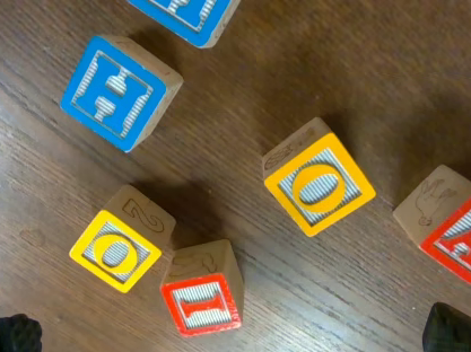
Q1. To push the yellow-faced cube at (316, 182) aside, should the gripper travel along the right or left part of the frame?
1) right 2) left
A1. 1

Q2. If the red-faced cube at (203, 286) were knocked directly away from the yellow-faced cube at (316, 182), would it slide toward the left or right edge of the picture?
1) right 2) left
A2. 2

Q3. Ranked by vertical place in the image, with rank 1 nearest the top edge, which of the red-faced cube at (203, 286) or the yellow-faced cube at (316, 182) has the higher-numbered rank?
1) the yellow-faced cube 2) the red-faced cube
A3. 2

